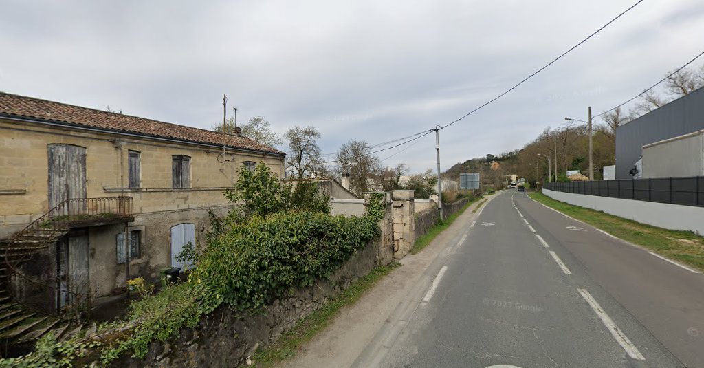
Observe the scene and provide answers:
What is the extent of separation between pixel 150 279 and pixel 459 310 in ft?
45.6

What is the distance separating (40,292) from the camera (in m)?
9.37

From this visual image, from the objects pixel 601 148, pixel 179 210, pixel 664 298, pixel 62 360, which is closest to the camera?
pixel 62 360

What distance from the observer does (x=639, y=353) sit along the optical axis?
378cm

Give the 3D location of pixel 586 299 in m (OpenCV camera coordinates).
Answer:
(4.83, 2.38, 5.58)

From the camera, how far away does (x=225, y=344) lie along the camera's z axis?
3.66m

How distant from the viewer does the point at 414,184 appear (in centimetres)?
3203

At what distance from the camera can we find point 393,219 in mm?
10289

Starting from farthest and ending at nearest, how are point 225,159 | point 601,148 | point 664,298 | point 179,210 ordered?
point 601,148, point 225,159, point 179,210, point 664,298

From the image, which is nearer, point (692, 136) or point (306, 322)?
point (306, 322)

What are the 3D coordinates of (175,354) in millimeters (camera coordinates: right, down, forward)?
(-2055, 1987, 3162)

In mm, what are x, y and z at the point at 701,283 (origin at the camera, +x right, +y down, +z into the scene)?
(8172, 2314, 6344)

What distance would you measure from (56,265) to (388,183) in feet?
101

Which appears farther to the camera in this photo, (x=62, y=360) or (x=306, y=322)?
(x=306, y=322)

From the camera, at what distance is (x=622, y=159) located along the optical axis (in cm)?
3247

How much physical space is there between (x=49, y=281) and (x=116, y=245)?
2.25m

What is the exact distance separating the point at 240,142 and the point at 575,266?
18.9 metres

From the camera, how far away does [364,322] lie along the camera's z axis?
5047 mm

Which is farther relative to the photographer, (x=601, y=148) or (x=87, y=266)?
(x=601, y=148)

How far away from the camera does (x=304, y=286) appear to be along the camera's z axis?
5.11m

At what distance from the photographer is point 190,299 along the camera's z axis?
3.51 m

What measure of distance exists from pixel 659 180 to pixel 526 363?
1740cm

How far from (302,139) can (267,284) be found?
31748 millimetres
